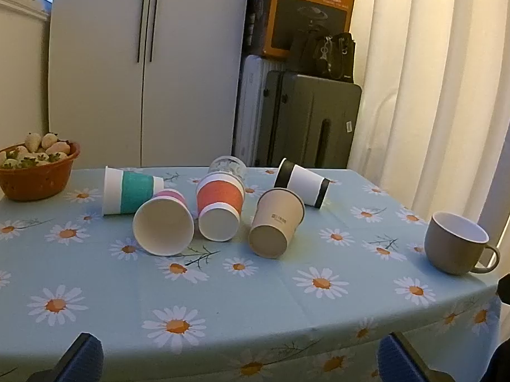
I'm wondering whether the pink cup at [164, 225] is less wide than 10 centimetres. True or false? true
The teal-banded cup at [128, 197] and the wardrobe: which of them is farther from the lens? Tell me briefly. The wardrobe, by depth.
How wide is the beige cup at [276, 223] where the fingers would close on it? Answer in centimetres. Tell me briefly. Somewhere near 5.6 centimetres.
How far away from the viewer does the black-and-white cup at [304, 184] sit? Answer in centimetres. Tell me briefly. It's roughly 58.2 centimetres from the lens.
Find the real distance, not the image one, between the wardrobe at [152, 14] and the teal-banded cup at [128, 197]. Answer in centimetres. Tell me briefly. Approximately 143.1 centimetres.
In this picture, how far from the camera is the orange cup at [220, 206]? Answer in centimetres. Tell me briefly. Depth: 44.3 centimetres.
